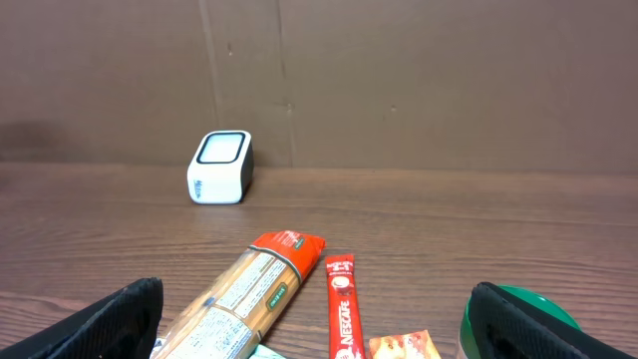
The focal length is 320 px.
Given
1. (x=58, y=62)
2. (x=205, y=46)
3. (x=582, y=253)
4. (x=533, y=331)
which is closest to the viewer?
(x=533, y=331)

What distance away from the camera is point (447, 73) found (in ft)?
1.752

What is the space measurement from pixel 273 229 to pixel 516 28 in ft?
1.562

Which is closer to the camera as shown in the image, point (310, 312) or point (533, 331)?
point (533, 331)

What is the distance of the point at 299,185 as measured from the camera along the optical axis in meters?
0.577

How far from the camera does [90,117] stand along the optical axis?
2.350 feet

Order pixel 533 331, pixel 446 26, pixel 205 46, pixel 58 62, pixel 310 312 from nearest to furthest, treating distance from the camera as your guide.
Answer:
pixel 533 331 < pixel 310 312 < pixel 446 26 < pixel 205 46 < pixel 58 62

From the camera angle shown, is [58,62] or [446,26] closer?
[446,26]

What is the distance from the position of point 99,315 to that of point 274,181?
52.8 centimetres

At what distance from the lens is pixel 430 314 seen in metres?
0.308

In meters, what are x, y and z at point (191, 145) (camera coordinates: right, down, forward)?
(-0.265, -0.071, 0.687)

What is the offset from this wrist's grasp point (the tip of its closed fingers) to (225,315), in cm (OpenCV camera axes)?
(-7.6, 8.2, 17.8)

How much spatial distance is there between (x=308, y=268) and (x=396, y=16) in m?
0.414

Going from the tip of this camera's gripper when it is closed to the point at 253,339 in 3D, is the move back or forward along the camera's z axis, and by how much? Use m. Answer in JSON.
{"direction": "forward", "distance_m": 0.176}

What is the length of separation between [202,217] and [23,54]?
592 millimetres

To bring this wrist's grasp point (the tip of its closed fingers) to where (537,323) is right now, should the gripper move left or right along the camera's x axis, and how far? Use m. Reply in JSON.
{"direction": "right", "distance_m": 0.047}

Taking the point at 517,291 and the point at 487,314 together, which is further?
the point at 517,291

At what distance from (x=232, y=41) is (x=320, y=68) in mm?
167

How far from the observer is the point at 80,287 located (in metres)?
0.370

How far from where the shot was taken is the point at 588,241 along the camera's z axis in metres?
0.391

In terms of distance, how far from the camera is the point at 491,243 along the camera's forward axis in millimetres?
398

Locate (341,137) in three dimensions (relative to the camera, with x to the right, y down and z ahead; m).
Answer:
(0.048, -0.078, 0.614)

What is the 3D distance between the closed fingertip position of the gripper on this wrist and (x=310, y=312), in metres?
0.245

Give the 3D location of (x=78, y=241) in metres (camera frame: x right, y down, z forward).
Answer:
(-0.339, 0.090, 0.456)

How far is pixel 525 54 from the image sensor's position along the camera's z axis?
50.1 centimetres

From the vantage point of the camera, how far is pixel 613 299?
31.3cm

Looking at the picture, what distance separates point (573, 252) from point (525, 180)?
19.3 centimetres
